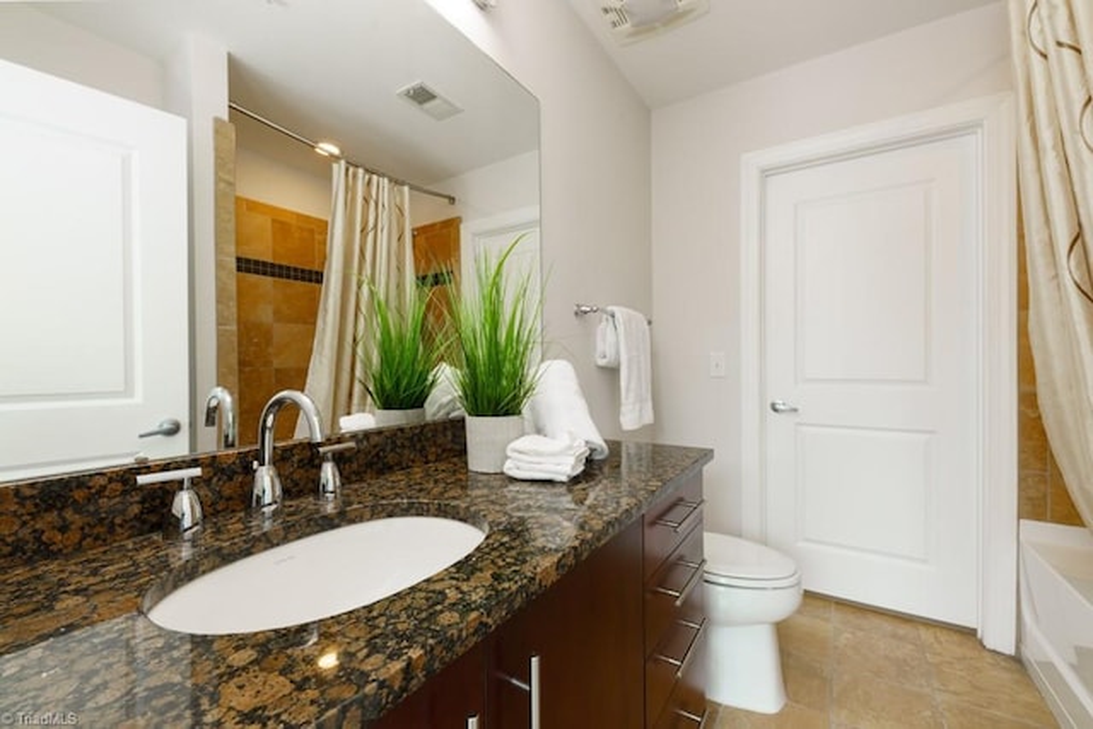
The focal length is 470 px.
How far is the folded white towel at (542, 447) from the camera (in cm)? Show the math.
Opposite edges: (507, 447), (588, 449)
Real span ≈ 18.0 cm
Span in pixels = √((588 - 507)² + (449 - 447)²) = 81 px
Distance from the camera = focal length × real span / span in pixels = 470 × 18.0 / 81 = 104.4 cm
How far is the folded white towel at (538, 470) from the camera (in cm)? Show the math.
Opposite edges: (502, 470), (581, 472)
Real span ≈ 17.1 cm
Span in pixels = √((581 - 502)² + (472 - 470)²) = 79 px
Distance from the camera = focal length × real span / span in pixels = 470 × 17.1 / 79 = 101.7 cm
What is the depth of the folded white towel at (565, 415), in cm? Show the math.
Opposite edges: (552, 359), (595, 460)
Real span ≈ 29.3 cm
Span in pixels = √((595 - 552)² + (460 - 359)²) = 110 px
Distance from the camera = focal length × real span / span in pixels = 470 × 29.3 / 110 = 125.2 cm
